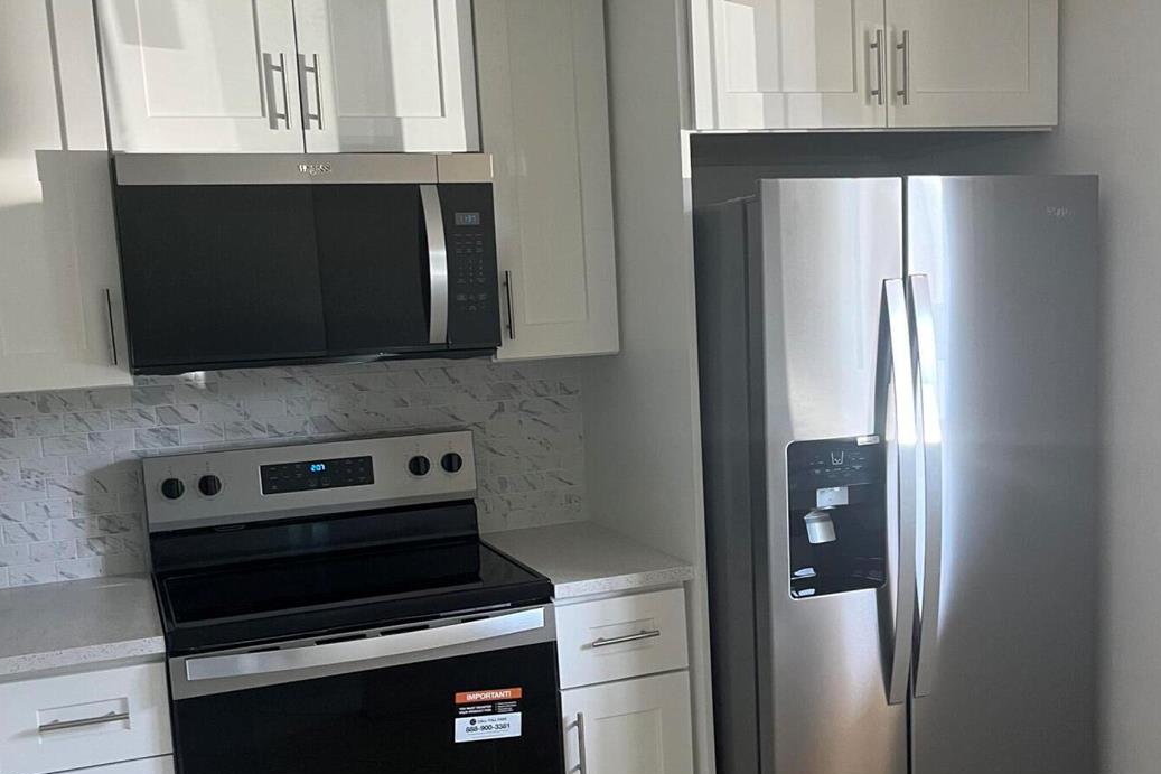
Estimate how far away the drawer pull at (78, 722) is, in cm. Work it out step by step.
Endpoints: (37, 728), (129, 717)
Actual size ~ 16.9 cm
Size in pixels = sqrt((129 - 37)**2 + (728 - 717)**2) = 93 px
Focal length ~ 1290 px
Distance from the camera = focal length * actual size / size in pixels = 1290 * 16.9 / 93 = 234.4 cm
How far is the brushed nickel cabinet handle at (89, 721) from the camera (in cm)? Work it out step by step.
Endpoints: (37, 727), (129, 717)
Actual size ~ 16.9 cm
Size in pixels = sqrt((129 - 37)**2 + (727 - 717)**2) = 93 px
Distance from the camera = focal length * actual size / size in pixels = 1290 * 16.9 / 93 = 234.4 cm
